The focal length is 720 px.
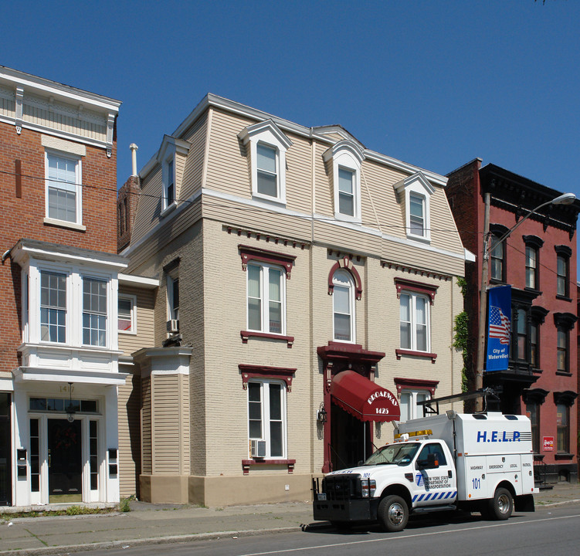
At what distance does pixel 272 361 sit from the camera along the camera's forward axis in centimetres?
2091

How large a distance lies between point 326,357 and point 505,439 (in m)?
6.22

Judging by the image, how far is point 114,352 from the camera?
711 inches

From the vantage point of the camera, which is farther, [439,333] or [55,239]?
[439,333]

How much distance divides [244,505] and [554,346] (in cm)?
1759

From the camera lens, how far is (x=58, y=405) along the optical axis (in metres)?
17.7

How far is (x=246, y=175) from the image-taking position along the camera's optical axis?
70.2ft

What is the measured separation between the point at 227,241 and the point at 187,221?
1.41 meters

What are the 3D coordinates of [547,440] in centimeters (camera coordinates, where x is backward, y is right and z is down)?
(-2977, 1062, 671)

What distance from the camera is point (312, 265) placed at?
872 inches

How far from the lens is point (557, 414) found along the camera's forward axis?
31.1 m

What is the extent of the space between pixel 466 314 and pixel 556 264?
25.1ft

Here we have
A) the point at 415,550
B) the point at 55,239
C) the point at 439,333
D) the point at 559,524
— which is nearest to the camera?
the point at 415,550

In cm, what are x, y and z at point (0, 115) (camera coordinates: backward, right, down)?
(-1778, -714, -401)

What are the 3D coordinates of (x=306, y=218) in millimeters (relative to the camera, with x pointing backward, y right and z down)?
(-22312, 502, -1853)

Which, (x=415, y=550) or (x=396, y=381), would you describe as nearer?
(x=415, y=550)

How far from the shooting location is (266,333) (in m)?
20.8

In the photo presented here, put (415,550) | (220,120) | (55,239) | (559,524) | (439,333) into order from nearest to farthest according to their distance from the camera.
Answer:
(415,550), (559,524), (55,239), (220,120), (439,333)

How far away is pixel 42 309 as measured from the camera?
1723cm

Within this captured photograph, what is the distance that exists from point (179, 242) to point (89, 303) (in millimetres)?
4246

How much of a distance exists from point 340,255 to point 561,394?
46.1ft

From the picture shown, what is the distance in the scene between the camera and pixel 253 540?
13.9m

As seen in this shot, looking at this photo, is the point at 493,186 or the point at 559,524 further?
the point at 493,186
